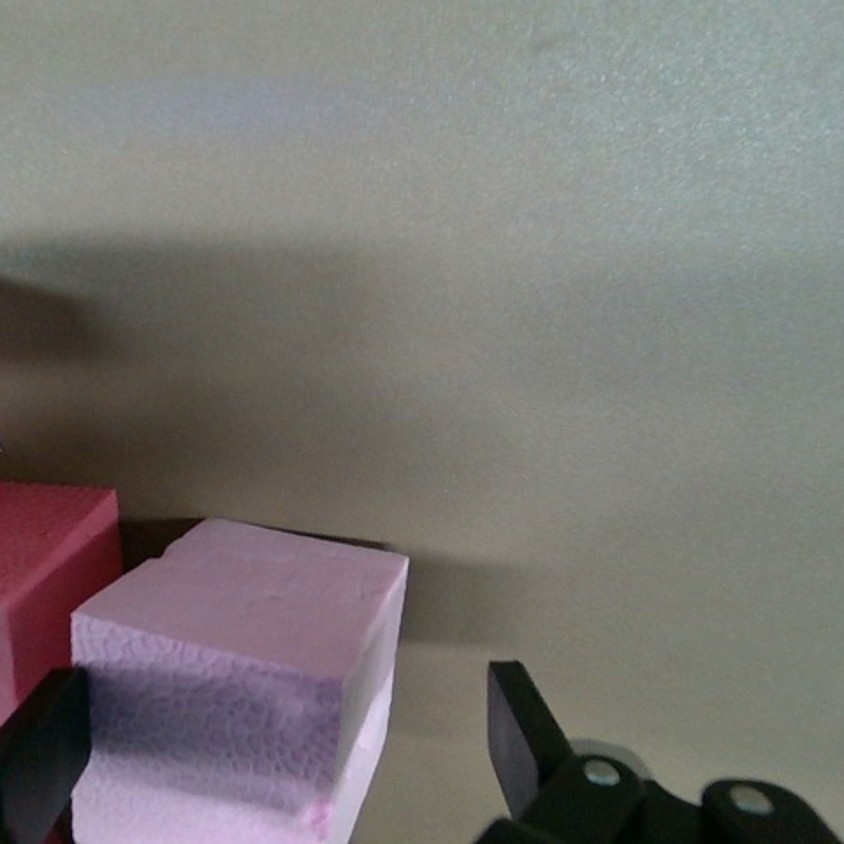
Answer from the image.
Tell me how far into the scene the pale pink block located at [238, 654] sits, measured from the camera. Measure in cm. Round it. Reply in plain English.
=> That's 14 centimetres.
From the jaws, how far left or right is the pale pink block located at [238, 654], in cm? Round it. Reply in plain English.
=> Roughly 1 centimetre left.
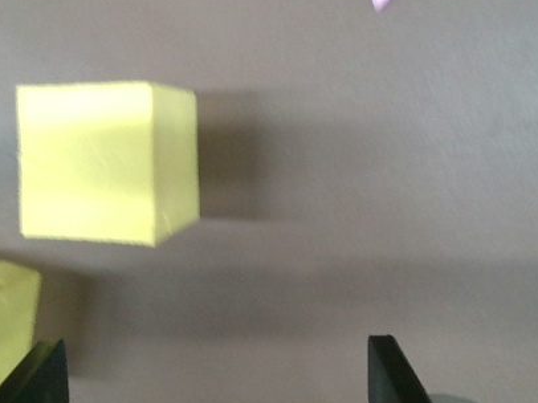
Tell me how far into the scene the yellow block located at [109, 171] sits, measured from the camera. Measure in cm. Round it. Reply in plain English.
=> That's 21 centimetres.
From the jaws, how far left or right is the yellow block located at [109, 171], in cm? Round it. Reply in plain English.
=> Roughly 5 centimetres left.
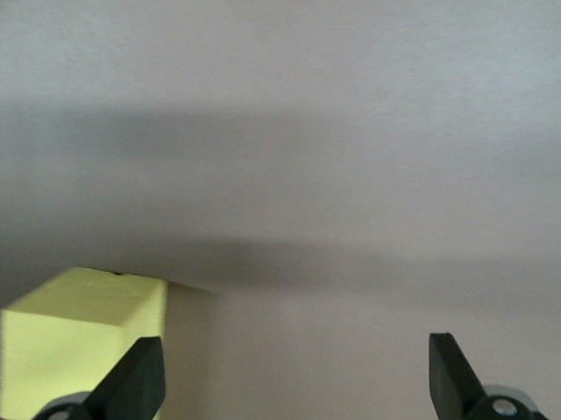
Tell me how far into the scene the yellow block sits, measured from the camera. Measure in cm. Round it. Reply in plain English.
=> That's 22 centimetres.
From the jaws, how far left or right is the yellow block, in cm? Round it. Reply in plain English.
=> Roughly 11 centimetres left.
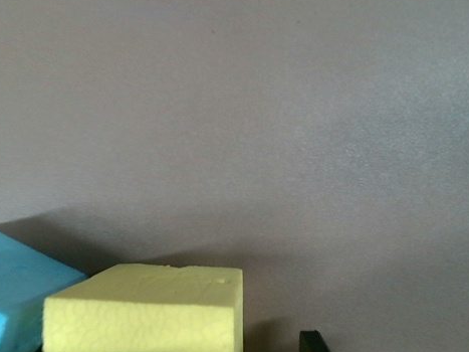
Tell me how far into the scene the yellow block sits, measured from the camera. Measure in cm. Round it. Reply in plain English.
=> That's 12 centimetres.
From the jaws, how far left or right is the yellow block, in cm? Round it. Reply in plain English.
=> Roughly 1 centimetre left.
